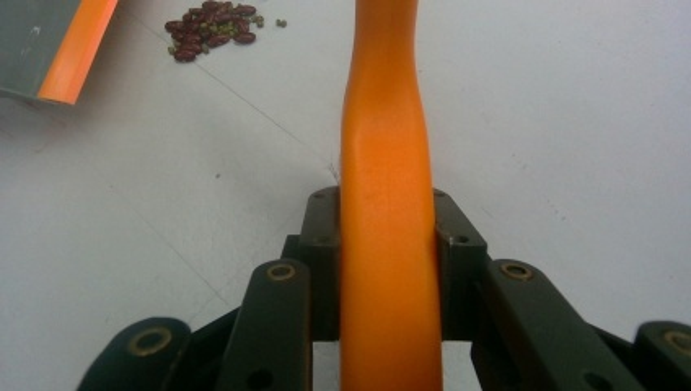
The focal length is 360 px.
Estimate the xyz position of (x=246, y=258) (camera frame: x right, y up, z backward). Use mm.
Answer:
(-52, -33, -186)

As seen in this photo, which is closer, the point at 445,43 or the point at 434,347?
the point at 434,347

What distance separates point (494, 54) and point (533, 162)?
83mm

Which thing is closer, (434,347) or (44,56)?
(434,347)

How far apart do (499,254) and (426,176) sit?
0.119 m

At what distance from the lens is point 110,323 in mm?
175

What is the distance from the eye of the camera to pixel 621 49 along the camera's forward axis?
0.783 feet

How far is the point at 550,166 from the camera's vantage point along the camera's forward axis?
20.5 cm

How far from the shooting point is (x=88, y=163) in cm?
21.0

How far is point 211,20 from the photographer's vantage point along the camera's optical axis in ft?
0.821

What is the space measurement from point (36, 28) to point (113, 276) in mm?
145

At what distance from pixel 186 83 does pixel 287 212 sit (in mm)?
116

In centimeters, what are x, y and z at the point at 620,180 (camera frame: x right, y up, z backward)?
(15.7, 0.9, -20.1)

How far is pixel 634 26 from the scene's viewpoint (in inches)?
9.71

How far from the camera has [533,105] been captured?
0.222 meters

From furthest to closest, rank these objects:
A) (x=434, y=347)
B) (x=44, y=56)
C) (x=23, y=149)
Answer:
(x=23, y=149) → (x=44, y=56) → (x=434, y=347)

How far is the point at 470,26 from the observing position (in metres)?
0.248

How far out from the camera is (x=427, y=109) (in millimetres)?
221

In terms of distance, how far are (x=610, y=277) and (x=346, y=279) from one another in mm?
171

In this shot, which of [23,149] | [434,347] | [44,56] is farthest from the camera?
[23,149]

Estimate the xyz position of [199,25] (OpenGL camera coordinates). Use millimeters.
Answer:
(-102, 120, -248)

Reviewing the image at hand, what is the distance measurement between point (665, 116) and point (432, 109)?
0.143m

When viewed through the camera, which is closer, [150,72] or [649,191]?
[649,191]
